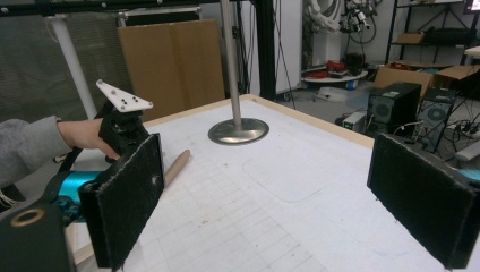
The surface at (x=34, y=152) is 7.3cm above the table.
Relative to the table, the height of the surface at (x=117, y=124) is 10.7cm.
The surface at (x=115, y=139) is 8.7cm above the table.
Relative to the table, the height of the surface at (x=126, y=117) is 12.1cm.
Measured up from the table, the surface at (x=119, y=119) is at 11.9cm.
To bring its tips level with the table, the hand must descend 20.0cm.
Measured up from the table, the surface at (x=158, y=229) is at 0.0cm.
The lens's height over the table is 25.7cm.
